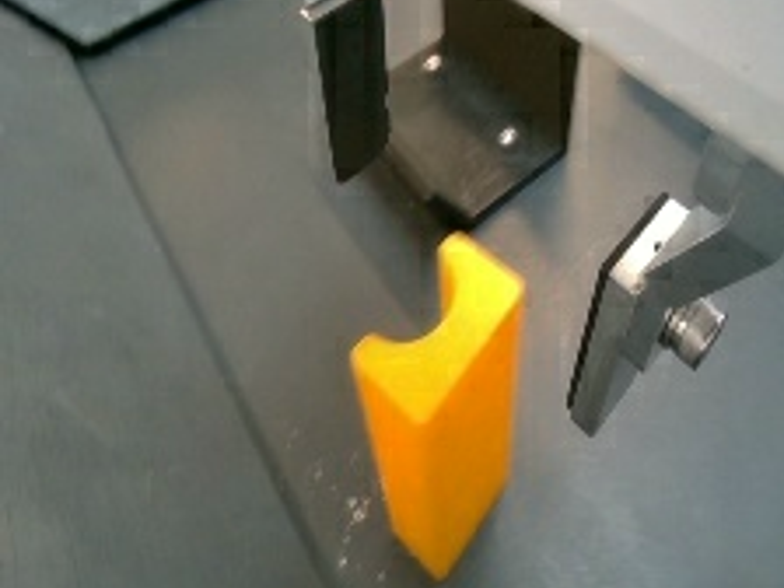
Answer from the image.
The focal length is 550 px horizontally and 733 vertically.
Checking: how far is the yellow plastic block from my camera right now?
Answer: 5.9 inches.
